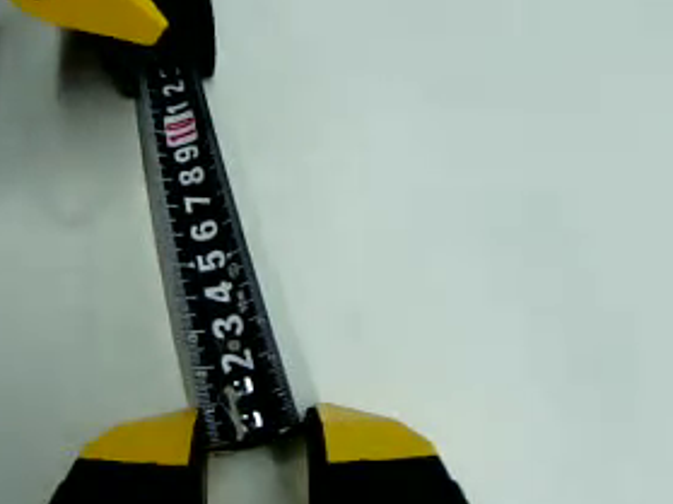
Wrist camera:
the spot at pixel <10, 415> observed depth = 12.7 cm
the spot at pixel <136, 280> observed depth = 14.9 cm
the spot at pixel <413, 160> observed depth = 17.3 cm
